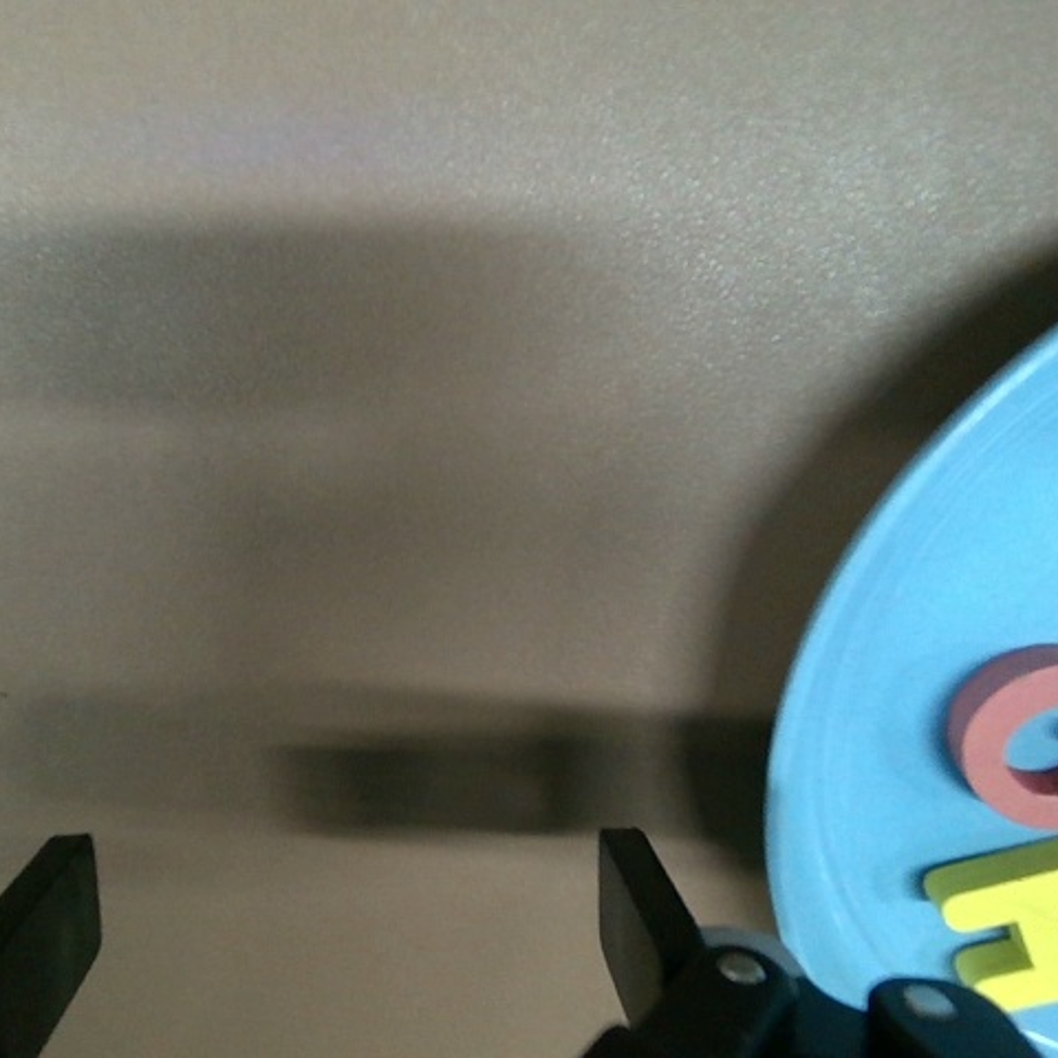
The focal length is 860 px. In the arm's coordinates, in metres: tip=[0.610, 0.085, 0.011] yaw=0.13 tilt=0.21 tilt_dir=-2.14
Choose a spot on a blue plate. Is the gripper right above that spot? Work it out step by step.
Blue plate: at (909, 662)
Spot straight below the gripper: (362, 800)
Error right in the image ≈ 0.100 m
Error up in the image ≈ 0.037 m
Image right, in the arm's axes = (cos(yaw), sin(yaw)) = (cos(0.13), sin(0.13)) = (0.992, 0.130)
Image up, in the arm's axes = (-sin(yaw), cos(yaw)) = (-0.130, 0.992)
Move = error right · image right + error up · image up = 0.100 · (0.992, 0.130) + 0.037 · (-0.130, 0.992) = (0.094, 0.050) m
Goal = tip + move = (0.610, 0.085) + (0.094, 0.050) = (0.704, 0.135) m
Distance to move = √(0.094² + 0.050²) = 0.106 m
Lined up (within 0.02 m)? 0.106 ≥ 0.02, so no
